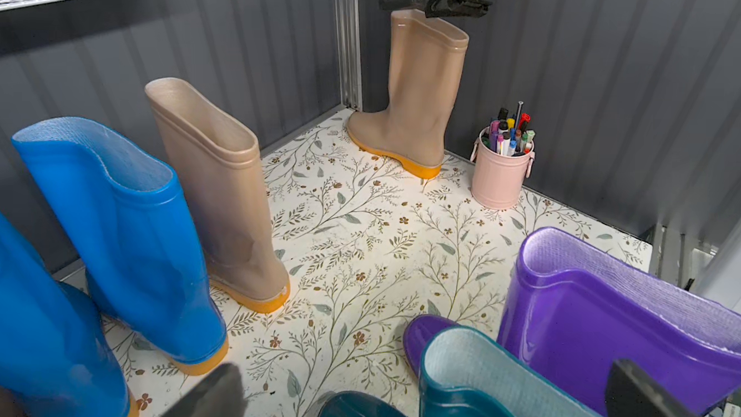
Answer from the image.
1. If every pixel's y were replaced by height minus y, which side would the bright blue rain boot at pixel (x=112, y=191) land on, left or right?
left
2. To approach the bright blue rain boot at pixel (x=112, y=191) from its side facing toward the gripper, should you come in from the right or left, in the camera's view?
right
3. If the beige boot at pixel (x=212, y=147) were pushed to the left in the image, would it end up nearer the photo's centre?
no
